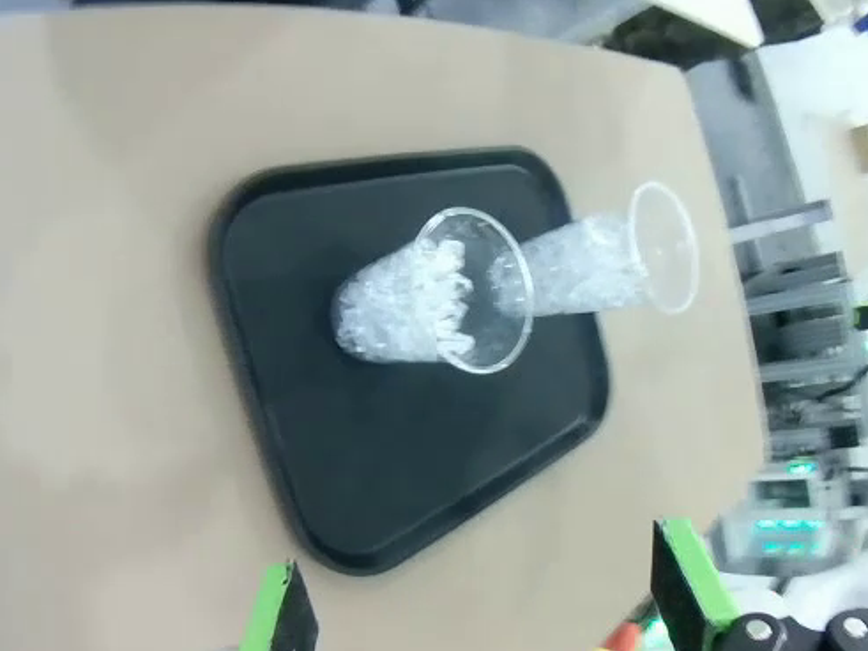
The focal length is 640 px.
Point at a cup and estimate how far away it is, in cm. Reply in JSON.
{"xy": [419, 305], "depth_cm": 33.5}
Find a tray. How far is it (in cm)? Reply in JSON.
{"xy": [384, 455], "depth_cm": 42.5}
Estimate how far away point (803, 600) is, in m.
0.717
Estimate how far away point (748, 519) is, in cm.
259.0
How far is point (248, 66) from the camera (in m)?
0.371
